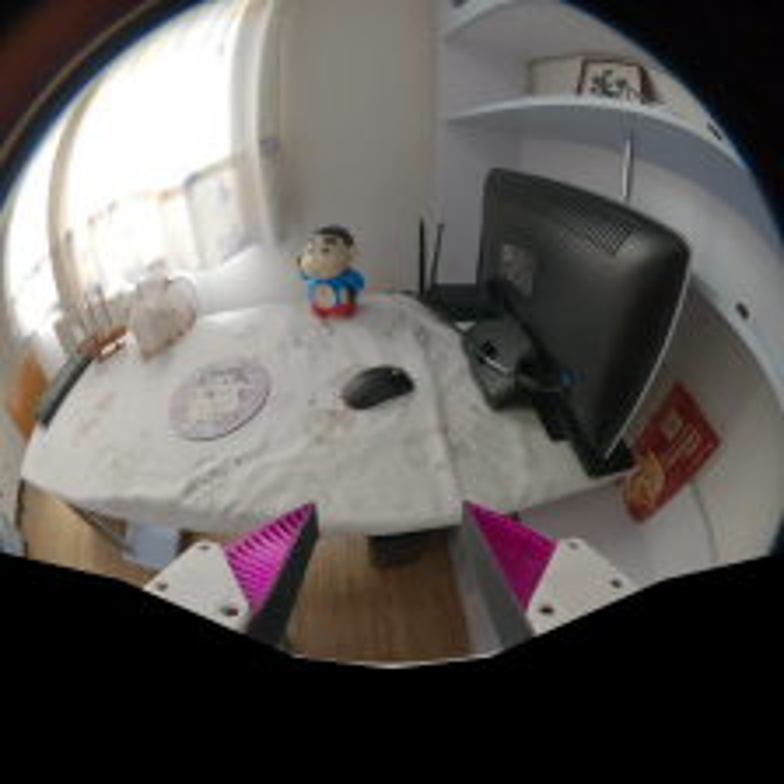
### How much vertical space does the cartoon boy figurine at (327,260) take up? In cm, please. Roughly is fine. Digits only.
21

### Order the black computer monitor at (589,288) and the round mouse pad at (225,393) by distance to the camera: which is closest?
black computer monitor

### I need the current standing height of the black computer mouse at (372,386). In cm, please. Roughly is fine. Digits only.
4

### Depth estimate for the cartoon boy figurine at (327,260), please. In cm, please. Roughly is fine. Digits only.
60

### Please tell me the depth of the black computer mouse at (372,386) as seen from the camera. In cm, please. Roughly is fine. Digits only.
52

